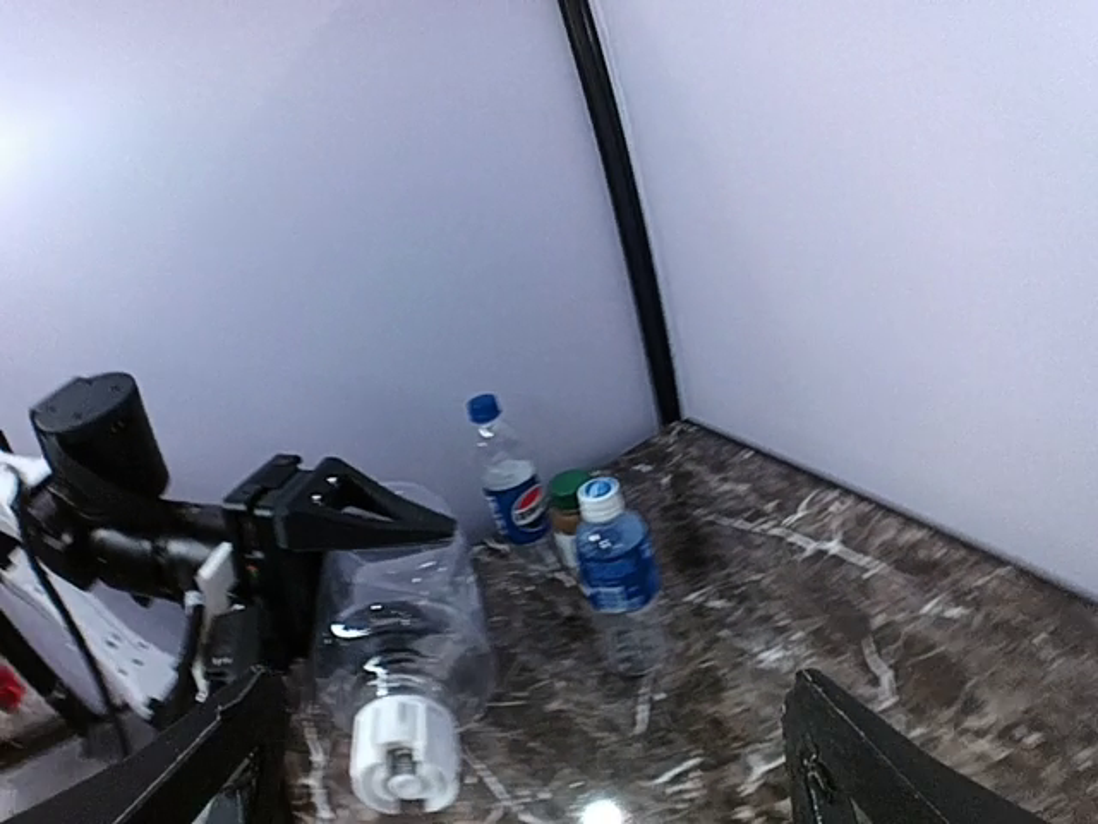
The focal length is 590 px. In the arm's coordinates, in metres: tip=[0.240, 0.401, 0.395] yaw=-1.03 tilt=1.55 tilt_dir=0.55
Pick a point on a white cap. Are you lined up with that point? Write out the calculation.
White cap: pixel (405, 756)
Going straight down, the gripper lands: below the image
Gap right in the image ≈ -0.054 m
Gap up in the image ≈ 0.030 m
Image right, in the arm's axes = (cos(yaw), sin(yaw)) = (cos(-1.03), sin(-1.03)) = (0.515, -0.857)
Image up, in the arm's axes = (-sin(yaw), cos(yaw)) = (0.857, 0.515)
Move = gap right * image right + gap up * image up = -0.054 * (0.515, -0.857) + 0.030 * (0.857, 0.515) = (-0.002, 0.062) m
Goal = tip + move = (0.240, 0.401) + (-0.002, 0.062) = (0.238, 0.463) m
Length of the move = sqrt((-0.002)^2 + 0.062^2) = 0.062 m
Lined up (within 0.02 m)? 0.062 >= 0.02, so no
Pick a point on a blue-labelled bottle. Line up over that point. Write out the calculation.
Blue-labelled bottle: pixel (616, 574)
Going straight down, the gripper lands: below the image
Gap right in the image ≈ 0.007 m
Gap up in the image ≈ 0.290 m
Image right, in the arm's axes = (cos(yaw), sin(yaw)) = (cos(-1.03), sin(-1.03)) = (0.515, -0.857)
Image up, in the arm's axes = (-sin(yaw), cos(yaw)) = (0.857, 0.515)
Move = gap right * image right + gap up * image up = 0.007 * (0.515, -0.857) + 0.290 * (0.857, 0.515) = (0.252, 0.143) m
Goal = tip + move = (0.240, 0.401) + (0.252, 0.143) = (0.492, 0.544) m
Length of the move = sqrt(0.252^2 + 0.143^2) = 0.290 m
Lined up already (within 0.02 m)? 0.290 >= 0.02, so no
